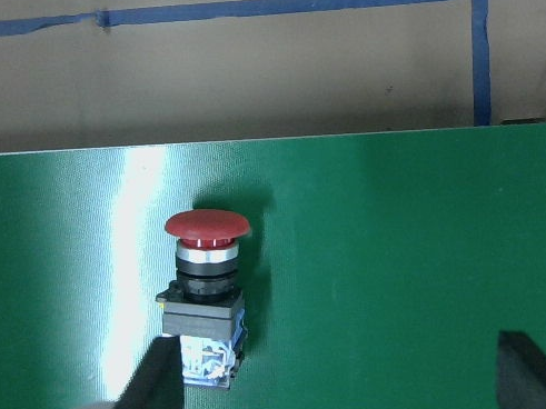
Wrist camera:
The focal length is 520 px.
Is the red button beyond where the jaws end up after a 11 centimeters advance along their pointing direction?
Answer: no
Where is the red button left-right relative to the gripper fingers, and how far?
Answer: 5.7 centimeters left
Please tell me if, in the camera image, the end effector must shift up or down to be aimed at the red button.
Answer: up
